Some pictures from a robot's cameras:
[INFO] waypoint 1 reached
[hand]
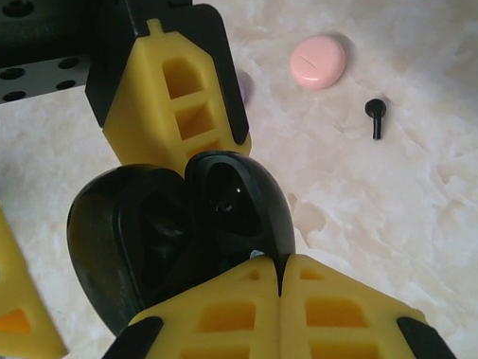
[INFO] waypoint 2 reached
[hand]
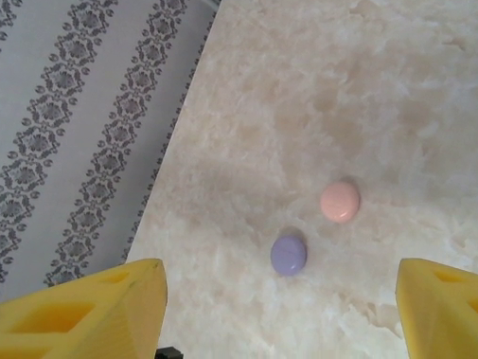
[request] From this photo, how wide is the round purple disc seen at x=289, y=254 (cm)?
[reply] 4.6 cm
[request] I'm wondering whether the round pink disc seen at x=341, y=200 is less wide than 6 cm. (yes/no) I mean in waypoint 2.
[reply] yes
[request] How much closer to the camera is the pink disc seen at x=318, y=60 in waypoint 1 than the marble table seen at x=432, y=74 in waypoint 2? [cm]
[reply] 11.9 cm
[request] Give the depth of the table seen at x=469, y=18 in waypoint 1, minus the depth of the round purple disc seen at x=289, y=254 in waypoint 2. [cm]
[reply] -16.6 cm
